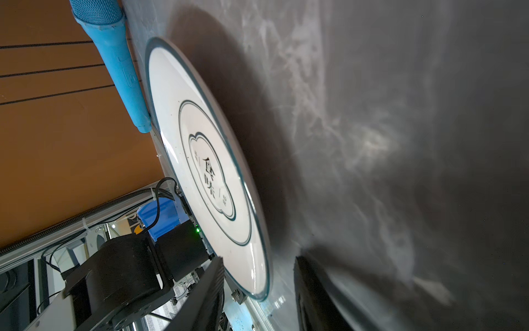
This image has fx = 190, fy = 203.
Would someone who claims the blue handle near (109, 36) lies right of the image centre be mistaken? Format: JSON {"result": "yes"}
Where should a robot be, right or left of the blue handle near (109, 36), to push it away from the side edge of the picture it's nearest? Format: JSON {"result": "left"}
